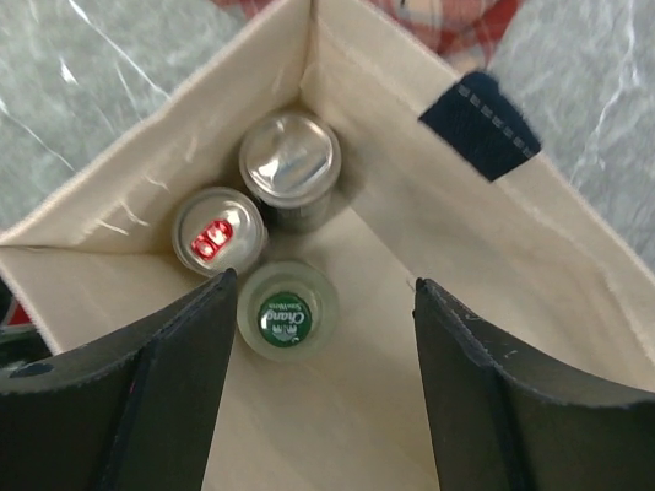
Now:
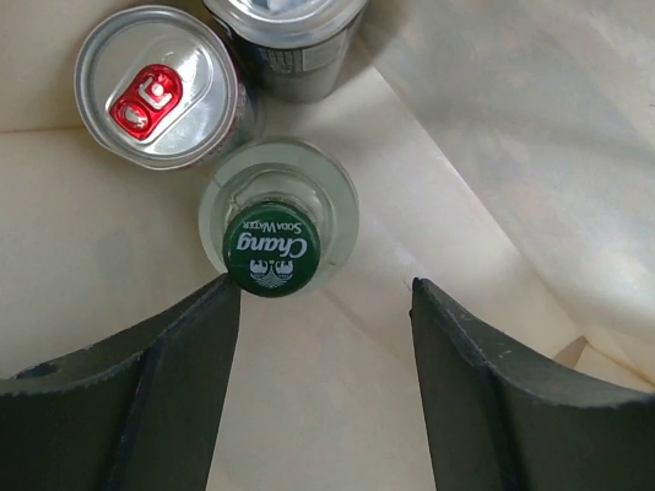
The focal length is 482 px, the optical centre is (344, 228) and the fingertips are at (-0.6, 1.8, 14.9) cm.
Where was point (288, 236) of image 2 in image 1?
[294, 311]
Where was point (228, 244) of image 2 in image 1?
[260, 317]
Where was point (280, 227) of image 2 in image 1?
[289, 306]
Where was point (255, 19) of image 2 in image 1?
[274, 194]
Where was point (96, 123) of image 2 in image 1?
[181, 251]
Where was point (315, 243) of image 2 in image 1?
[309, 315]
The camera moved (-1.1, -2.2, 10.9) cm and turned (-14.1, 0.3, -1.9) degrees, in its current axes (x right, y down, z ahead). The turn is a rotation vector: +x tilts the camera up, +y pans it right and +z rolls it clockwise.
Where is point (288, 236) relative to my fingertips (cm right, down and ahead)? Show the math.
In image 1: (294, 311)
Lens distortion: small
Corrected for the turn = (294, 311) rotated by (14.1, -0.3, 1.9) degrees = (291, 190)
Parallax in y = 190 - 236 = -46 px
Pixels from centre = 190 - 228 = -38 px
Depth = (focal length * move down - pixels from centre * move ahead) / parallax = (482 * (-2.2) - (-38) * 10.9) / (-46) = (-1060.4 - (-414.2)) / (-46) = -646.2 / (-46) = 14.0 cm
Right of the camera = (x - centre x) * depth / focal length = (288 - 344) * 14.0 / 482 = -1.6 cm
Down from the camera = (y - centre y) * depth / focal length = (236 - 228) * 14.0 / 482 = 0.2 cm
Offset = (right, down, depth) - fingertips = (-1.6, 0.2, 14.0) - (-0.6, 1.8, 14.9) = (-1.0, -1.6, -0.9) cm
Between the fingers? maybe
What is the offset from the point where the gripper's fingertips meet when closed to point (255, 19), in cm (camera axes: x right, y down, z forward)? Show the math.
In image 1: (274, 194)
Lens distortion: small
Corrected for the turn = (274, 194) rotated by (14.1, -0.3, 1.9) degrees = (271, 68)
Parallax in y = 68 - 19 = 49 px
Pixels from centre = 68 - 228 = -160 px
Depth = (focal length * move down - pixels from centre * move ahead) / parallax = (482 * (-2.2) - (-160) * 10.9) / 49 = (-1060.4 - (-1744)) / 49 = 683.6 / 49 = 14.0 cm
Right of the camera = (x - centre x) * depth / focal length = (255 - 344) * 14.0 / 482 = -2.6 cm
Down from the camera = (y - centre y) * depth / focal length = (19 - 228) * 14.0 / 482 = -6.1 cm
Offset = (right, down, depth) - fingertips = (-2.6, -6.1, 14.0) - (-0.6, 1.8, 14.9) = (-2.0, -7.9, -0.9) cm
Between the fingers? no
